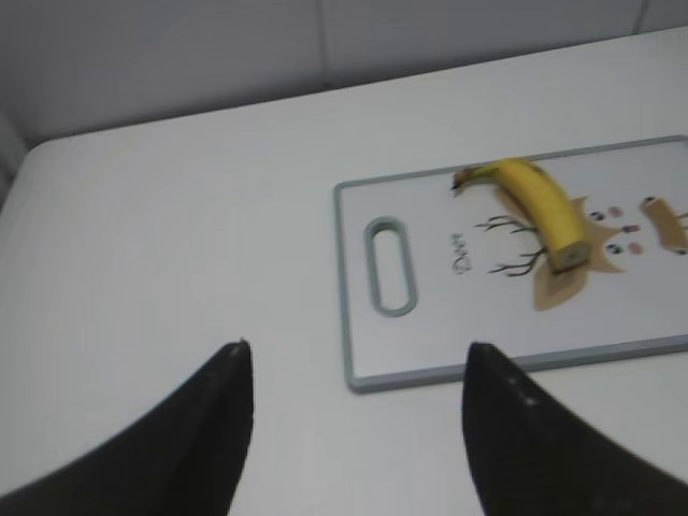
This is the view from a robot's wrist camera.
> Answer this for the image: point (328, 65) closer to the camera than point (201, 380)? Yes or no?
no
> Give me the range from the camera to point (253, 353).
44.6 cm
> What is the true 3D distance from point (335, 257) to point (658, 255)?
28.0 cm
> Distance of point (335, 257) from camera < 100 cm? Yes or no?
yes
